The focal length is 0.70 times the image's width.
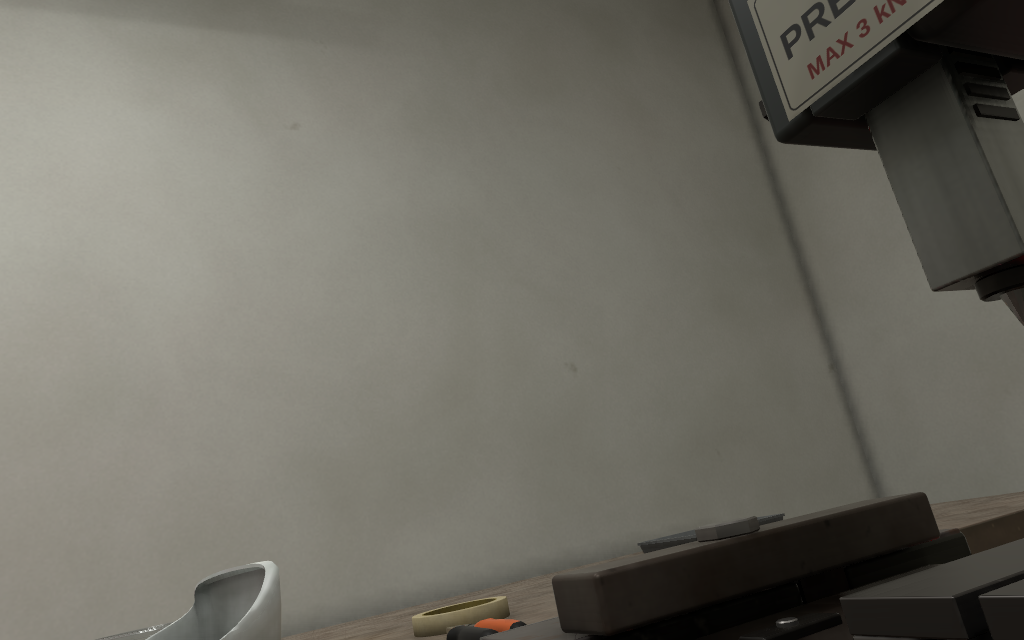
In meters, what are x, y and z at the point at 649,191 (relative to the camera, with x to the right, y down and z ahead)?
(0.332, -0.310, 1.740)

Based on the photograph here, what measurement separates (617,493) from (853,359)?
29.20 inches

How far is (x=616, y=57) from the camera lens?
1855 mm

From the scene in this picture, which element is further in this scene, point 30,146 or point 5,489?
point 30,146

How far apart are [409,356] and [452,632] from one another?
78.9 cm

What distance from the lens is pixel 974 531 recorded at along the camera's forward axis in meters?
0.698

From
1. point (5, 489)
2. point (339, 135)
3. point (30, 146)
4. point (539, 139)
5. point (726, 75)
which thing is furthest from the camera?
point (726, 75)

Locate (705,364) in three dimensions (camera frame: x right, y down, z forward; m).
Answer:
(0.436, 0.100, 1.627)

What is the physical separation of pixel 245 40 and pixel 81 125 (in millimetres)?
359

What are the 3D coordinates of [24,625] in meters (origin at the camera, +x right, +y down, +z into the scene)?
(-0.664, 0.416, 0.982)

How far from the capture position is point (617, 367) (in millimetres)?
1526

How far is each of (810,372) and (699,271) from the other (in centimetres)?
37.1

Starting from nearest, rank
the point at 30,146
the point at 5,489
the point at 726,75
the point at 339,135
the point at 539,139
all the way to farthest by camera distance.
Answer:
the point at 5,489 < the point at 30,146 < the point at 339,135 < the point at 539,139 < the point at 726,75

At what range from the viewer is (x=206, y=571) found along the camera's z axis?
1.092 m

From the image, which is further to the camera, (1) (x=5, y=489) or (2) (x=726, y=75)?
(2) (x=726, y=75)

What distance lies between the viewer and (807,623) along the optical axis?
7.95 inches

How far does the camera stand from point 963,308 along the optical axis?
4.937ft

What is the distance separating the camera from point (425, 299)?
139.7 centimetres

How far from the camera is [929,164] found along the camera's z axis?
0.181 meters

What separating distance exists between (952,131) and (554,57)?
5.568ft

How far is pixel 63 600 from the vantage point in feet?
3.311

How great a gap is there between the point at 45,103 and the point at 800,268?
1.684 m

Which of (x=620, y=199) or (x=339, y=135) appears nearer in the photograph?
(x=339, y=135)
